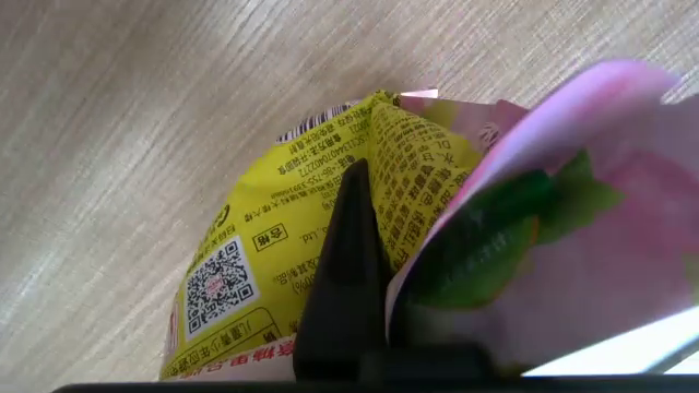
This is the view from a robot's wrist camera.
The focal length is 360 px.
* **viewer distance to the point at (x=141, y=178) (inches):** 7.1
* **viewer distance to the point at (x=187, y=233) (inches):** 7.6
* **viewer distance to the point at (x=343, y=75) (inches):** 6.8
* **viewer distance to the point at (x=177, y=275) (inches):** 7.9
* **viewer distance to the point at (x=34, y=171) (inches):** 6.8
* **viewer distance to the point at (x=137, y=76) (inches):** 6.4
